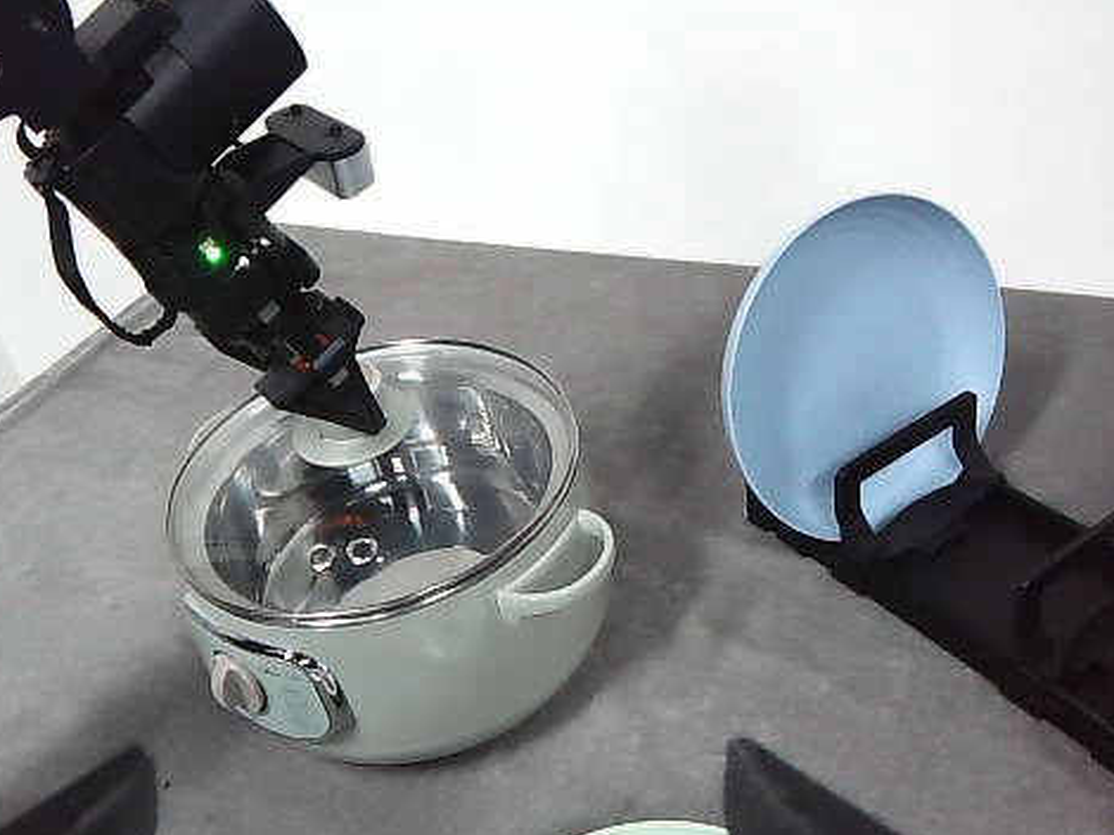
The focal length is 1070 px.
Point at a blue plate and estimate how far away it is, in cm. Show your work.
Location: (871, 321)
Edge pixels: (733, 446), (987, 263)
Size in pixels = sqrt((987 - 733)^2 + (446 - 263)^2) = 313 px
Physical size ≈ 19.1 cm
Distance from the camera = focal length * physical size / size in pixels = 1070 * 19.1 / 313 = 65.3 cm
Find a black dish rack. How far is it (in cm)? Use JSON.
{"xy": [1039, 596], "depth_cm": 53.8}
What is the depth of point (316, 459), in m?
0.576
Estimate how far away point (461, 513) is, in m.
0.694
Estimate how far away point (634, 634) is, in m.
0.654
